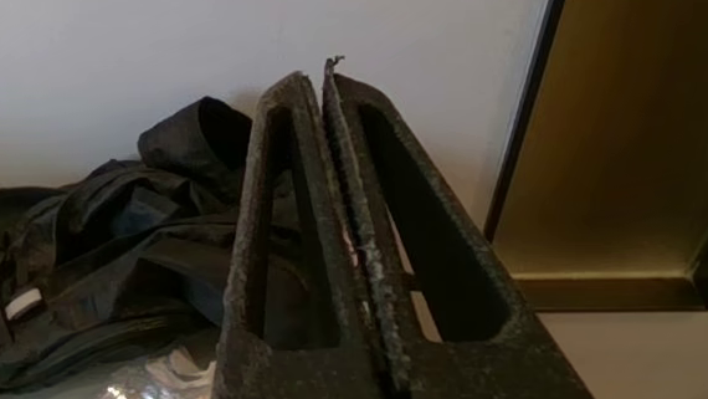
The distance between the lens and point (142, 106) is 28.7 inches.
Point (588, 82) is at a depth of 30.4 inches.
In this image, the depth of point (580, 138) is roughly 33.0 inches.
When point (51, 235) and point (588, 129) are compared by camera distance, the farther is point (588, 129).
